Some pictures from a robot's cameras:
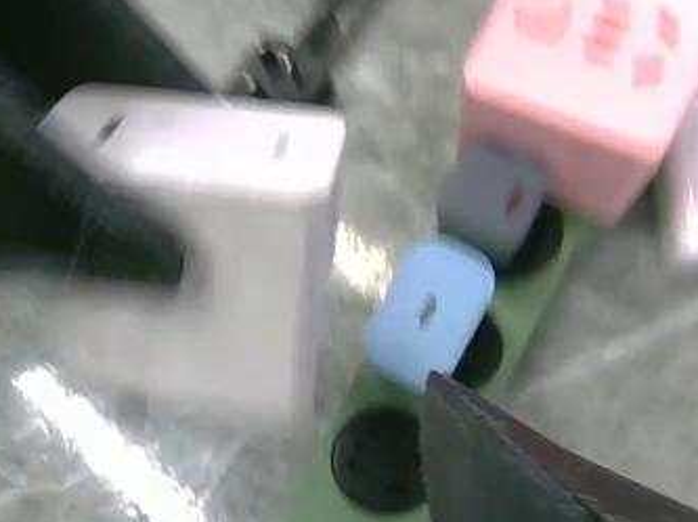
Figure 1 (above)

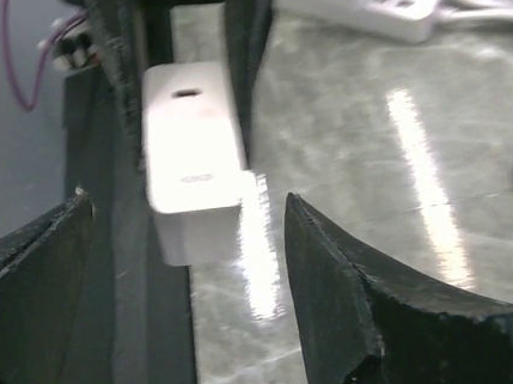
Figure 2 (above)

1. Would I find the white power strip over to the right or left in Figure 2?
right
